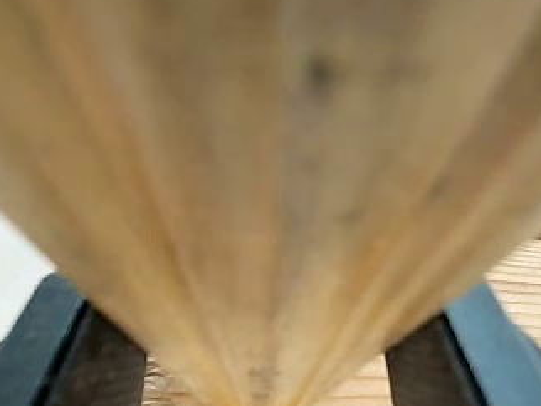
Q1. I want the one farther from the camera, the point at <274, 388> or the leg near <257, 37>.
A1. the point at <274, 388>

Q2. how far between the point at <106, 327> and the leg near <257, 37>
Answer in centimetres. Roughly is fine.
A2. approximately 5 centimeters

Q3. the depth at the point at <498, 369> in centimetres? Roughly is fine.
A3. approximately 6 centimeters

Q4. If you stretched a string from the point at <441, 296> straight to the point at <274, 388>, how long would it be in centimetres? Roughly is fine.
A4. approximately 4 centimeters

